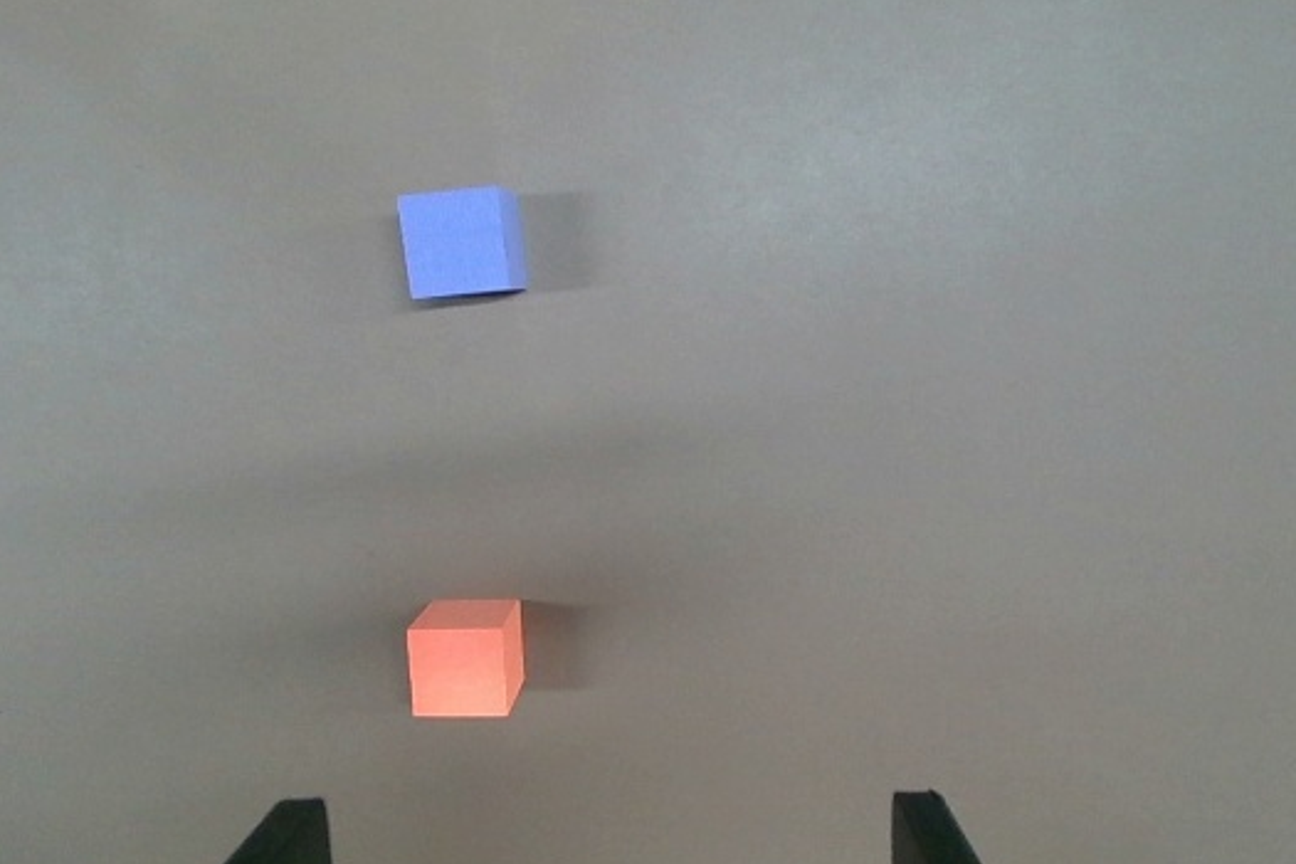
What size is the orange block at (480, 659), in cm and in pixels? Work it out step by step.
Real size ≈ 7.7 cm
Edge pixels: (408, 659), (527, 659)
Size in pixels = 527 - 408 = 119 px
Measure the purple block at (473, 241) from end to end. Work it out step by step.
Real size ≈ 7.2 cm
Edge pixels: (403, 249), (523, 237)
Size in pixels = √((523 - 403)² + (249 - 237)²) = 121 px
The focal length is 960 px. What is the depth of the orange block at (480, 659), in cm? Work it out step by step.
Distance = focal length · real size / size in pixels = 960 · 7.7 / 119 = 62.1 cm
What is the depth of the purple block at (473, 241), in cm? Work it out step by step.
Distance = focal length · real size / size in pixels = 960 · 7.2 / 121 = 57.1 cm
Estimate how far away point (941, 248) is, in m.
0.610
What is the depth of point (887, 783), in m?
0.683
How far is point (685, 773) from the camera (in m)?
0.687
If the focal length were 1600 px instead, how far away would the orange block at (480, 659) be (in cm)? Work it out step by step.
Distance = focal length · real size / size in pixels = 1600 · 7.7 / 119 = 103.5 cm
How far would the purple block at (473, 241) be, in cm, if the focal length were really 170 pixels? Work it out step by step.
Distance = focal length · real size / size in pixels = 170 · 7.2 / 121 = 10.1 cm
